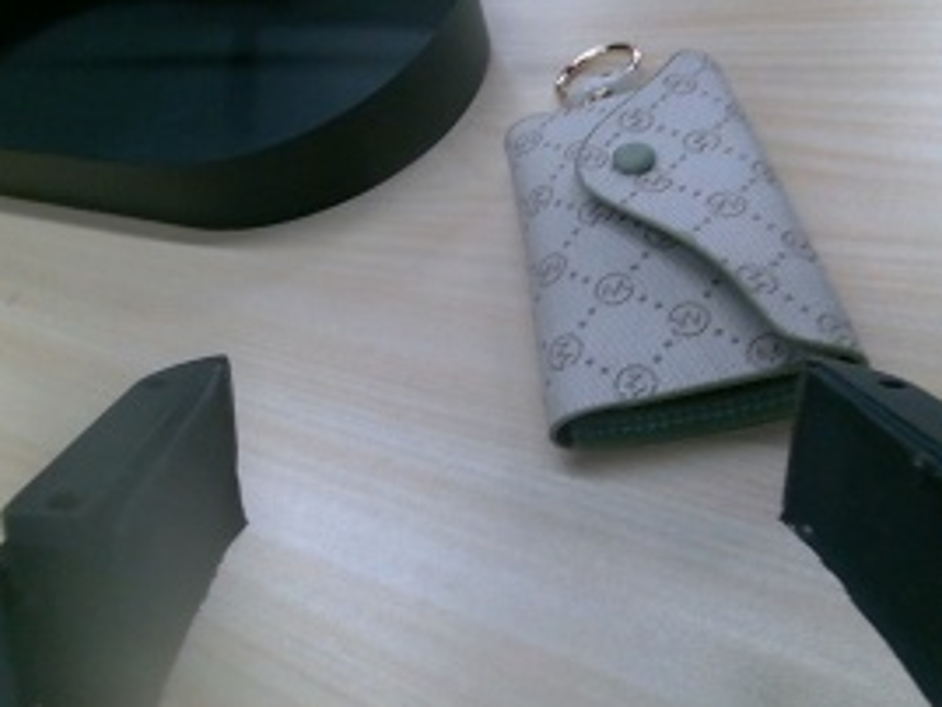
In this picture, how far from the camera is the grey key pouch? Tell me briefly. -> Maybe 17.1 centimeters.
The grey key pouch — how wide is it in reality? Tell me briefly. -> Roughly 6.1 centimeters.
